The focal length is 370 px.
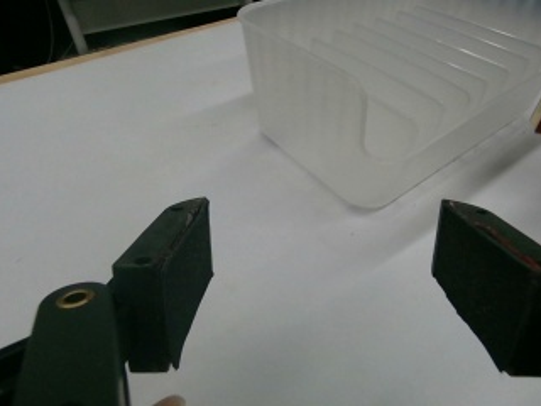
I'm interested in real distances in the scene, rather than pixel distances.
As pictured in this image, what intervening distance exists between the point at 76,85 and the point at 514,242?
393 millimetres

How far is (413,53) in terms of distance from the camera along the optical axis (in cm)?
27.0

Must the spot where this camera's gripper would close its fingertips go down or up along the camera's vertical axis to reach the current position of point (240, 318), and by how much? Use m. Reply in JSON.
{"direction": "down", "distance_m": 0.053}

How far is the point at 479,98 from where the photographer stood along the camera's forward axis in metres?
0.229

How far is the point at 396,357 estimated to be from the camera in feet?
0.577

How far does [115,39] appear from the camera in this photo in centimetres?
167.4

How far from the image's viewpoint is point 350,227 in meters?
0.233

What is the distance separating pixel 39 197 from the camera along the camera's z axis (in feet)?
0.848

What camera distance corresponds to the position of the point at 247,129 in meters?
0.307

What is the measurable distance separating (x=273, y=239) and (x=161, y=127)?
150 mm

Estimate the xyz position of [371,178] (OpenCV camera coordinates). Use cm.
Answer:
(5.8, -1.4, 21.1)

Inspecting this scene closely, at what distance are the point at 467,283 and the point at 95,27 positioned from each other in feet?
5.976

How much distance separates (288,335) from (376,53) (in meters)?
0.214

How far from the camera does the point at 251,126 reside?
0.311 meters

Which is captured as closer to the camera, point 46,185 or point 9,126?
point 46,185

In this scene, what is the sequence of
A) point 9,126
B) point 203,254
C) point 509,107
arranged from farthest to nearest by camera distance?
point 9,126, point 509,107, point 203,254

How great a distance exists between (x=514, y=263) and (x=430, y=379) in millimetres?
126

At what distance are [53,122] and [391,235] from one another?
291 millimetres

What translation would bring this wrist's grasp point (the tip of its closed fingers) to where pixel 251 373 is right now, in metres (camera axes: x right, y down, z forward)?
(-0.024, 0.073, 0.061)

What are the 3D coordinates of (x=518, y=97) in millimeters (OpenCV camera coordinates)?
(188, -80, 269)

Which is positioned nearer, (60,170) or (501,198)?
(501,198)

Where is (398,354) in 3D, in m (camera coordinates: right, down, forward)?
(0.063, 0.075, 0.177)

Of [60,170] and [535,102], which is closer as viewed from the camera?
[60,170]

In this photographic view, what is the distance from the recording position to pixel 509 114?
0.285m

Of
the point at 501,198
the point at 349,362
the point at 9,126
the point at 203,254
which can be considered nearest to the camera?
the point at 203,254

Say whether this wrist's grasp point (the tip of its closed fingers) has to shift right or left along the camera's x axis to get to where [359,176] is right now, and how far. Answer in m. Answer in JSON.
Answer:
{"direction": "right", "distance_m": 0.038}

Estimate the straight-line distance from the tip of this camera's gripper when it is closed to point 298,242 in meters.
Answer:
0.114
